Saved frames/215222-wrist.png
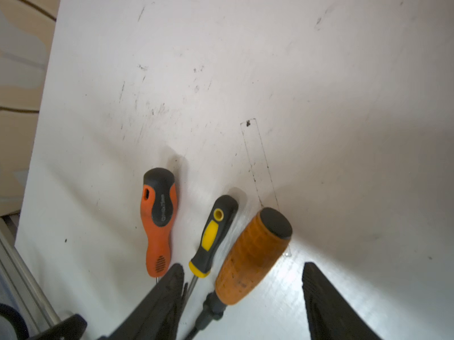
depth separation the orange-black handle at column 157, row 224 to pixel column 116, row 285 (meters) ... 0.06
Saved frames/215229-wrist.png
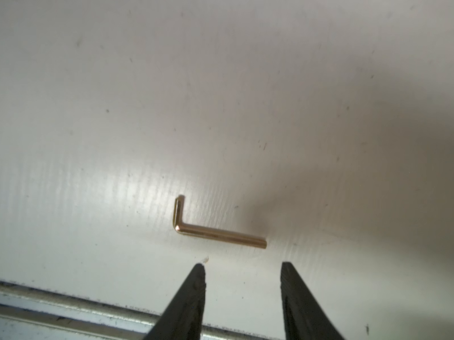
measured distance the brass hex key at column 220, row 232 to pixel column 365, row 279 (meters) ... 0.12
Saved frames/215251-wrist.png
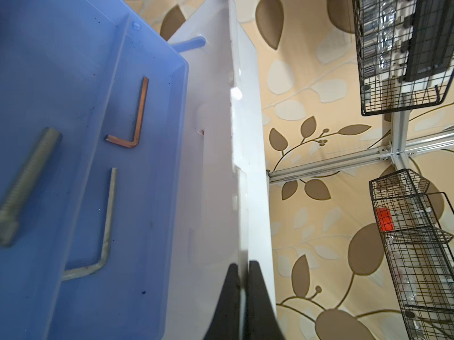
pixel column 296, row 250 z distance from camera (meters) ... 0.61
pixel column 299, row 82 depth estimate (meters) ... 0.42
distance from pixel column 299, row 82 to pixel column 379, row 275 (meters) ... 0.49
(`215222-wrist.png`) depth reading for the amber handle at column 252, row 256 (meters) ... 0.11
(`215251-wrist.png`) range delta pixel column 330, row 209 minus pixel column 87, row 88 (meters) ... 0.44
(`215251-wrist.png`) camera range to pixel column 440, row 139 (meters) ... 0.47
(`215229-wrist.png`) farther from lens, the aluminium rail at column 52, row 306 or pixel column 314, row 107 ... aluminium rail at column 52, row 306
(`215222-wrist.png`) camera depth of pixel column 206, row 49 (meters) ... 0.15
